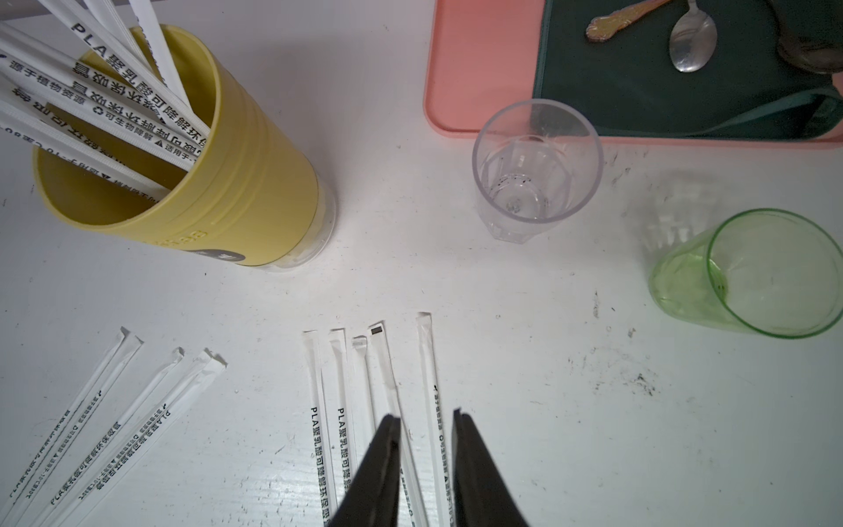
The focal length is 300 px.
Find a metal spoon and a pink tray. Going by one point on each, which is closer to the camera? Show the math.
Metal spoon: pixel (692, 46), depth ~ 27.8 cm
Pink tray: pixel (484, 41), depth ~ 31.9 cm
Comparison: 27.8 < 31.9
Closer to the camera: metal spoon
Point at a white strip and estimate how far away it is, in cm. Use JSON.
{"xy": [423, 321], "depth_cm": 27.0}
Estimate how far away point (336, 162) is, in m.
0.317
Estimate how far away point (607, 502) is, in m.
0.230
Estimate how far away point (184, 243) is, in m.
0.180
